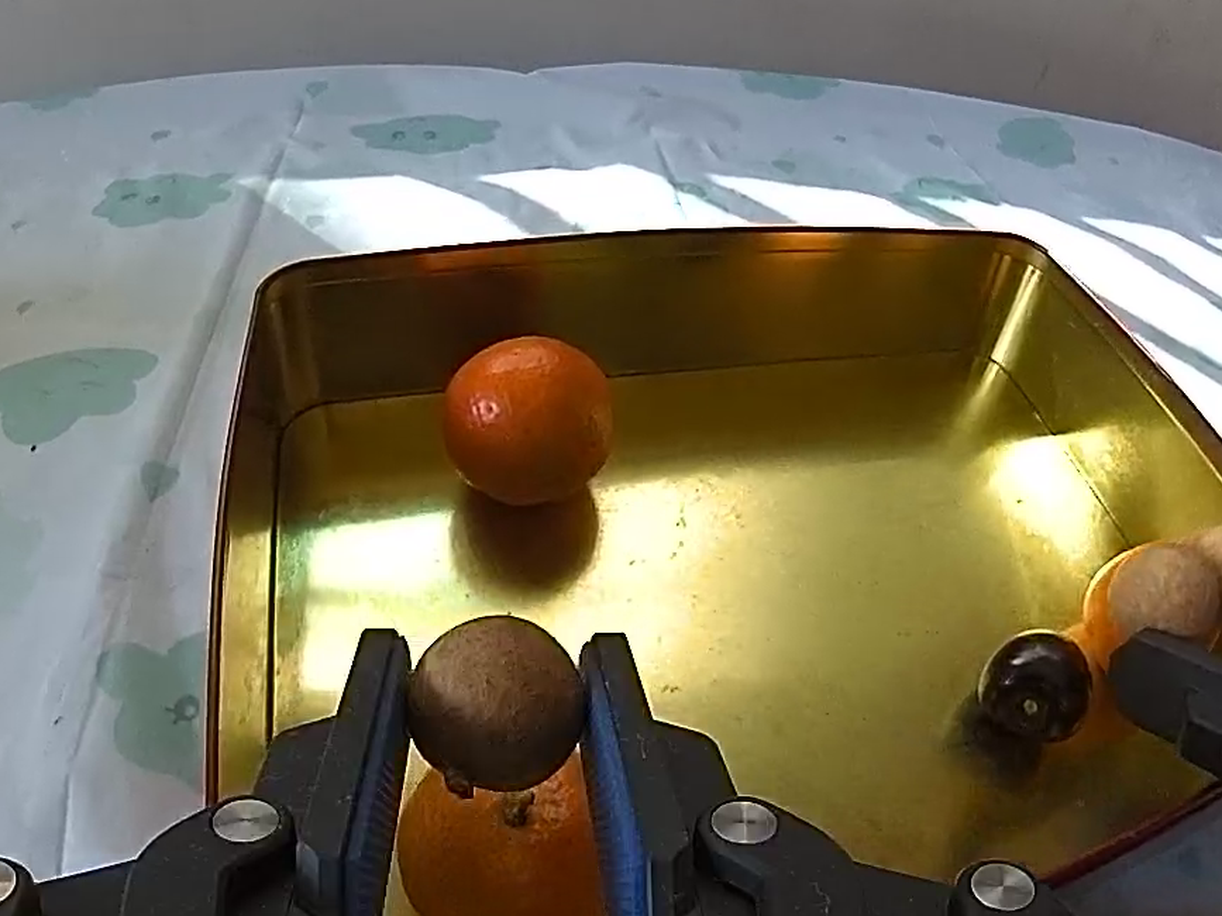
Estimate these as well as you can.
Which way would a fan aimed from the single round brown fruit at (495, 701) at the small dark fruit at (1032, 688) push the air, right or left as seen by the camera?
Right.
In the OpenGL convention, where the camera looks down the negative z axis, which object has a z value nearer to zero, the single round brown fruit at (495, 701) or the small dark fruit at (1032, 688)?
The single round brown fruit.
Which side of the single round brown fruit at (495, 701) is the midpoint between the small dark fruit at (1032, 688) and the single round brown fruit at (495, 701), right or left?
Right.
